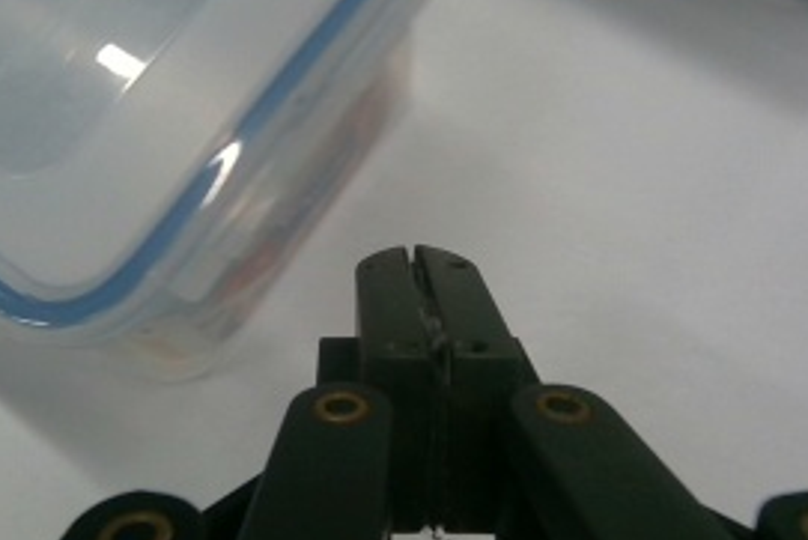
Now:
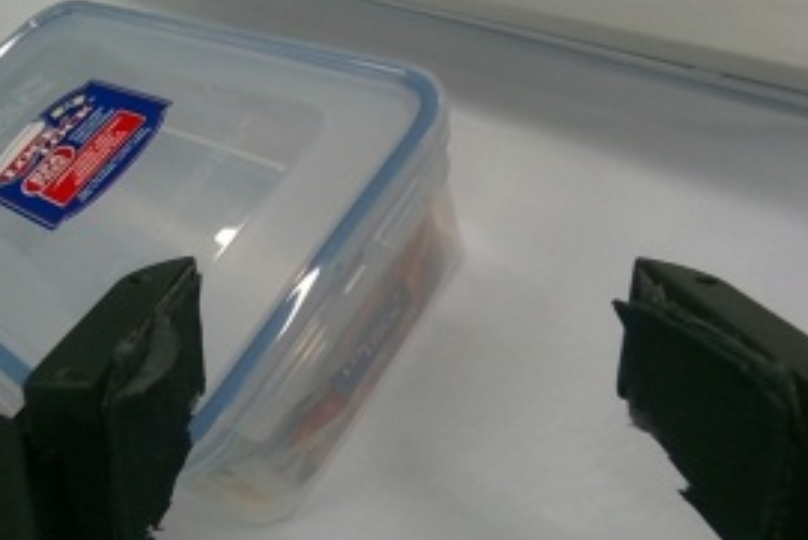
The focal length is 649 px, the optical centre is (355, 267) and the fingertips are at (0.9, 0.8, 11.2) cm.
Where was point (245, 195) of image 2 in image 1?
[165, 7]
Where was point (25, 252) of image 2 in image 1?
out of view
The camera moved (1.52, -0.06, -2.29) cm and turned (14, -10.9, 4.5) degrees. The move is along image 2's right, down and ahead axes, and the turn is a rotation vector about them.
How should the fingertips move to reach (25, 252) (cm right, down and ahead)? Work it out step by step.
Same point in image 1: out of view, so can't triangulate
Depth by eye ~ 17.4 cm
Right of the camera = (x - centre x) * depth / focal length = (25 - 355) * 17.4 / 649 = -8.8 cm
Down from the camera = (y - centre y) * depth / focal length = (252 - 267) * 17.4 / 649 = -0.4 cm
Offset = (right, down, depth) - fingertips = (-8.8, -0.4, 17.4) - (0.9, 0.8, 11.2) = (-9.7, -1.2, 6.2) cm
Between the fingers? no
